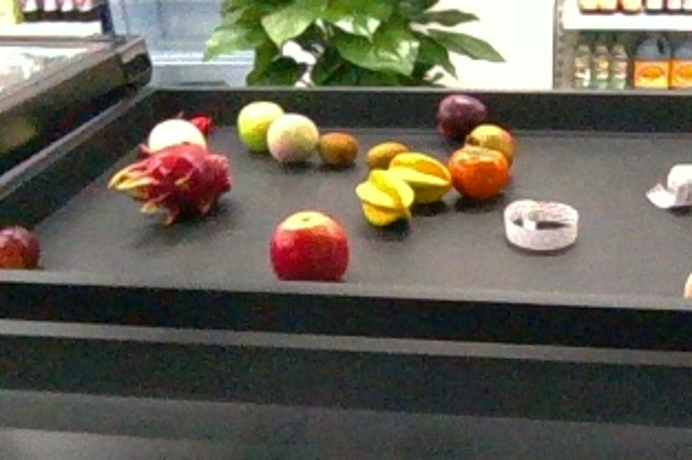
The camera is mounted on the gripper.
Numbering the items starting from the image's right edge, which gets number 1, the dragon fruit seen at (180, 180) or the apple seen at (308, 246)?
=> the apple
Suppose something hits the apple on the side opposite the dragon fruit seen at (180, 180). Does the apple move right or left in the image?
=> left
